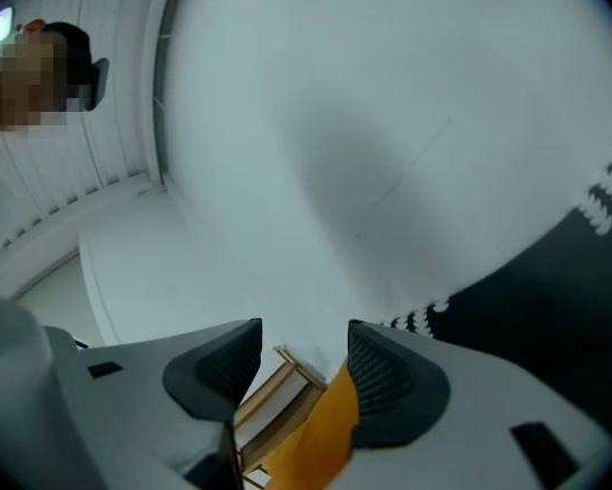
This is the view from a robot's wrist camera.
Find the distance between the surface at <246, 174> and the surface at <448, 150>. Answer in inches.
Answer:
The Euclidean distance from the surface at <246, 174> to the surface at <448, 150> measures 23.7 inches.
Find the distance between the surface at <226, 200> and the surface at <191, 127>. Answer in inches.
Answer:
The Euclidean distance from the surface at <226, 200> to the surface at <191, 127> measures 18.0 inches.
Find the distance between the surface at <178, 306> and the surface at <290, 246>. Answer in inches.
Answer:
The Euclidean distance from the surface at <178, 306> to the surface at <290, 246> measures 42.8 inches.
